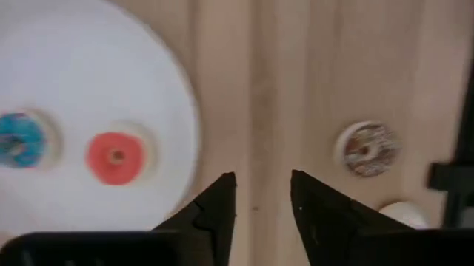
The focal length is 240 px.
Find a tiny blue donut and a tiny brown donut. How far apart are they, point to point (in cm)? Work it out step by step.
Tiny blue donut: pixel (15, 140), depth ≈ 18.5 cm
Tiny brown donut: pixel (367, 148), depth ≈ 19.9 cm
Gap in the image plane ≈ 28.2 cm
Depth gap = 19.9 - 18.5 = 1.4 cm
Total distance = √(gap in the image plane² + depth gap²) = √(28.2² + 1.4²) = 28.2 cm
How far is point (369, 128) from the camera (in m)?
0.196
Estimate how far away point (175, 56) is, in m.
0.195
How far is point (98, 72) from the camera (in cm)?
18.7
